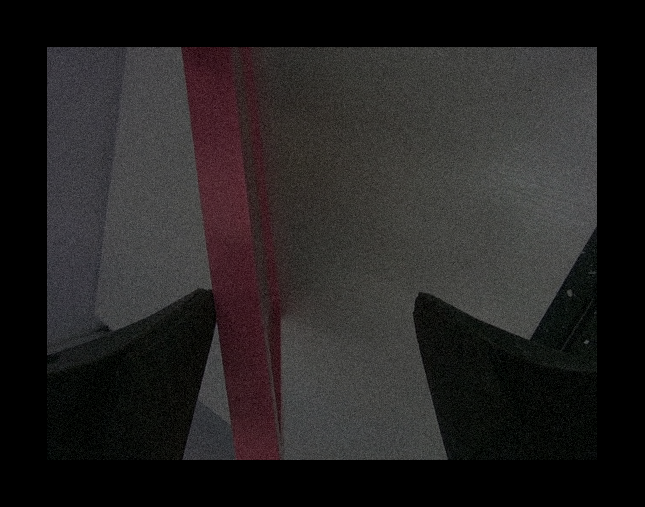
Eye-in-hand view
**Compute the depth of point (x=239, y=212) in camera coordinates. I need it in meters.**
about 0.135 m

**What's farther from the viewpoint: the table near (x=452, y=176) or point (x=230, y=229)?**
the table near (x=452, y=176)

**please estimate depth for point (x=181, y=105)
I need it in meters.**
about 0.509 m

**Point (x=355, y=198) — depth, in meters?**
about 0.401 m

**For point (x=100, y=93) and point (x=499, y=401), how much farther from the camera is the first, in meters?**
about 0.470 m

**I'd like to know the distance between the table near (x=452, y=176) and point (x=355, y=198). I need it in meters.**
about 0.109 m

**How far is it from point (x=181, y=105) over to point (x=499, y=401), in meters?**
about 0.566 m

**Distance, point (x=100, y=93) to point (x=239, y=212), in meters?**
about 0.587 m

